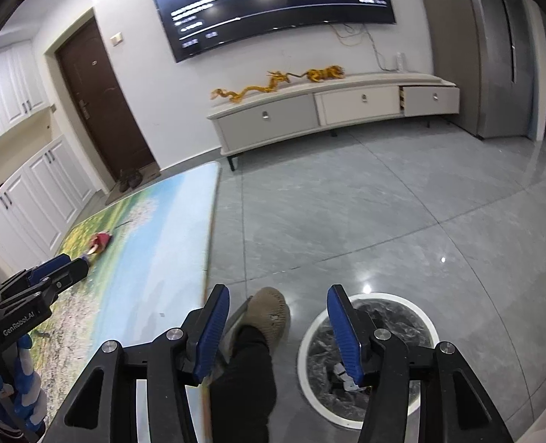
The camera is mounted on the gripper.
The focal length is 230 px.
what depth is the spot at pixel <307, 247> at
85 centimetres
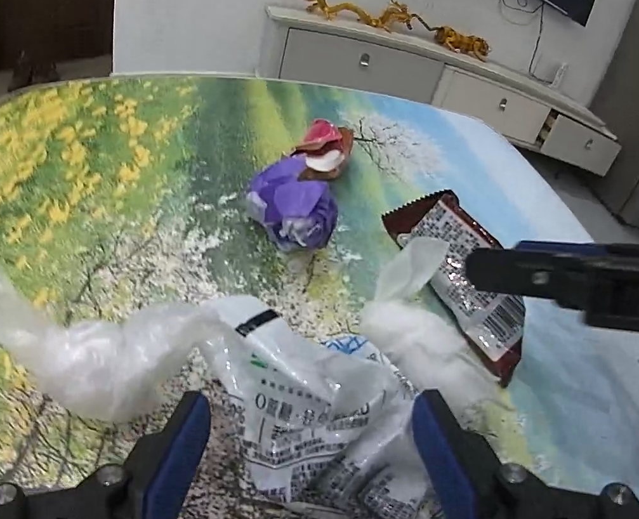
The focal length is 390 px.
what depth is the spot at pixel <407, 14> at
127 centimetres
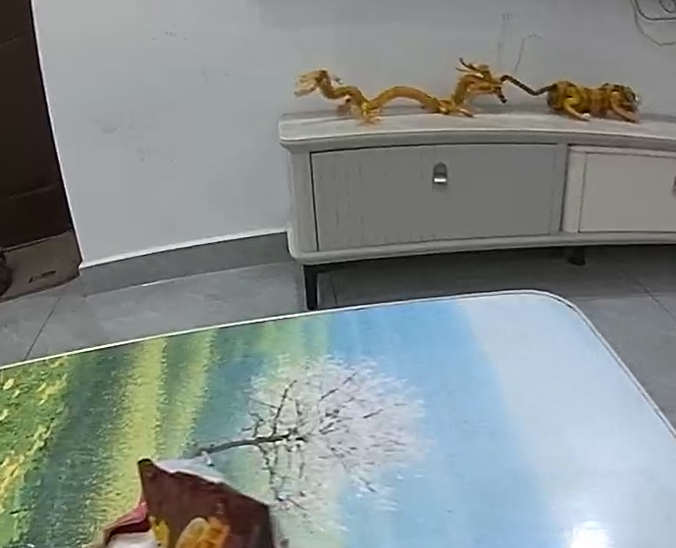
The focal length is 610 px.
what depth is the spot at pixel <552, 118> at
140 centimetres
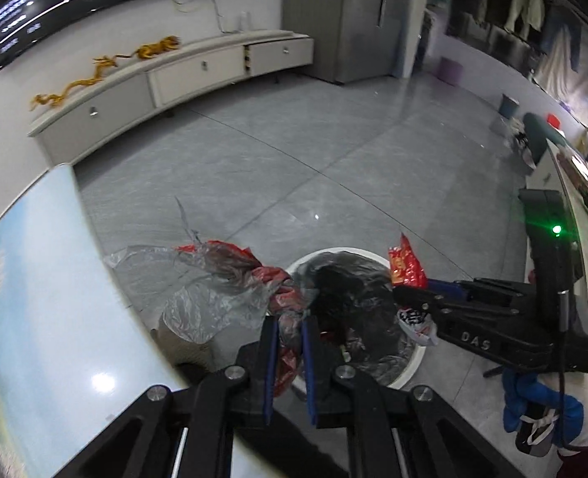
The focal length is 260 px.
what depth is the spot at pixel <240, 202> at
84 centimetres
